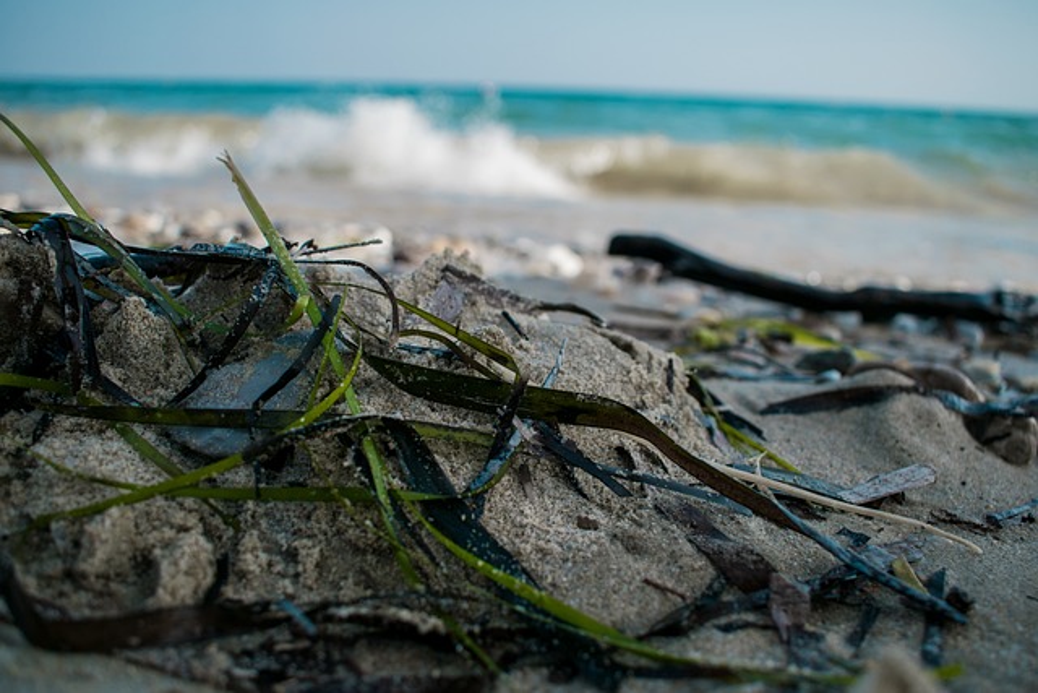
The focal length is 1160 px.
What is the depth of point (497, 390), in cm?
36.0
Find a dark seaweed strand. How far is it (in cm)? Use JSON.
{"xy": [634, 427], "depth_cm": 36.2}
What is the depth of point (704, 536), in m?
0.346
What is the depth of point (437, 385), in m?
0.359
